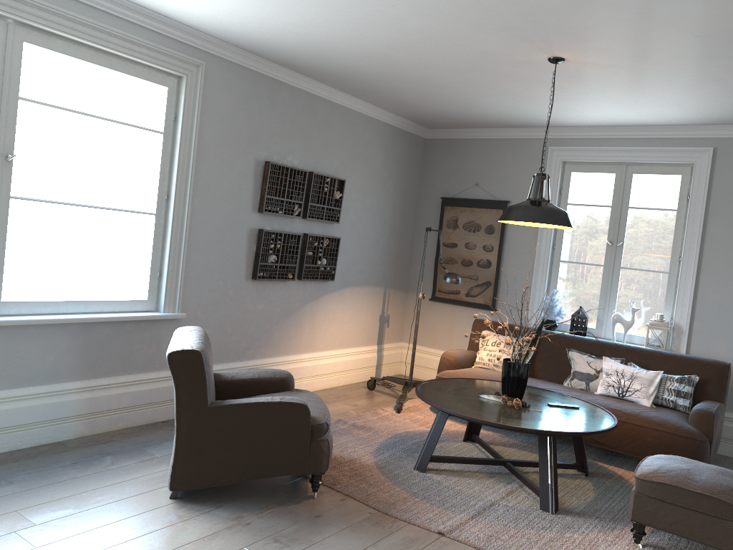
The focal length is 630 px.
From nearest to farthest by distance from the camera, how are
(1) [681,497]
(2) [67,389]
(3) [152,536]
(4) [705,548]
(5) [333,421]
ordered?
(3) [152,536] < (1) [681,497] < (4) [705,548] < (2) [67,389] < (5) [333,421]

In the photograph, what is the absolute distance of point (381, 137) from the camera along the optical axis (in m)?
6.39

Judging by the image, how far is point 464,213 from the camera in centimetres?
673

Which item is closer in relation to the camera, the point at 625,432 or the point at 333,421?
the point at 625,432

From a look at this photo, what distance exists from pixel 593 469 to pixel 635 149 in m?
2.93

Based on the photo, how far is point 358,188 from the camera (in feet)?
20.3

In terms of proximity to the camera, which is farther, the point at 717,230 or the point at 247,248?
the point at 717,230

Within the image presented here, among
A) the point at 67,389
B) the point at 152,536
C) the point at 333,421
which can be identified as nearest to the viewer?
the point at 152,536

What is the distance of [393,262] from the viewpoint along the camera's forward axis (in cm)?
683

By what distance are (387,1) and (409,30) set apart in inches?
17.7

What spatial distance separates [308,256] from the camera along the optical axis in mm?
5592

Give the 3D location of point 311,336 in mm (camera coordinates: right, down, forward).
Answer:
(-505, 609, 5857)

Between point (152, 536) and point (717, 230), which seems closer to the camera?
point (152, 536)

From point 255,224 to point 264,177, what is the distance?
1.25ft

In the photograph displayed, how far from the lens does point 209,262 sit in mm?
4766

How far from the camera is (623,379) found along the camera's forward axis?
491 centimetres

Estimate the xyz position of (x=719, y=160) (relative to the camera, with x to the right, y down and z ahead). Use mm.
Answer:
(3007, -937, 5403)

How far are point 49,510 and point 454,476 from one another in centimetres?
231

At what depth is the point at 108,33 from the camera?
388 centimetres

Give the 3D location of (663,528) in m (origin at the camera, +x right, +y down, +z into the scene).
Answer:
(1.49, 1.29, 3.19)

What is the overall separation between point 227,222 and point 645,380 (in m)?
3.41

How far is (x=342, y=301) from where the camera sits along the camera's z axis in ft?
20.3

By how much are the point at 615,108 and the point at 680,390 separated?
2.29m
